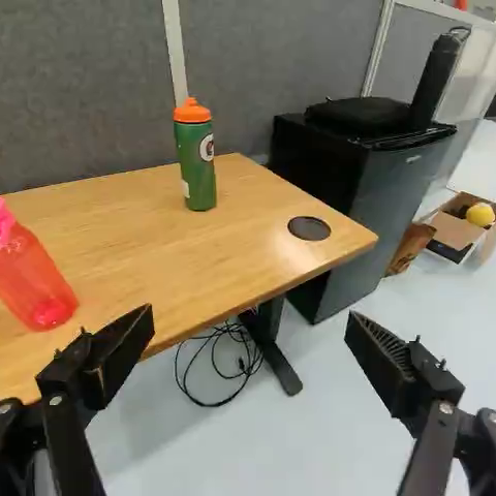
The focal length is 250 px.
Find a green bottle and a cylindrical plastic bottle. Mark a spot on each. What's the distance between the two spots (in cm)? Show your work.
Green bottle: at (192, 119), depth ≈ 45.5 cm
Cylindrical plastic bottle: at (6, 253), depth ≈ 25.3 cm
Difference in the image plane ≈ 29.3 cm
Depth difference = 45.5 − 25.3 = 20.2 cm
Total distance = √(difference in the image plane² + depth difference²) = √(29.3² + 20.2²) = 35.6 cm
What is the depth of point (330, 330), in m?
1.164
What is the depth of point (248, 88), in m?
0.821
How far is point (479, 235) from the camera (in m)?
1.417
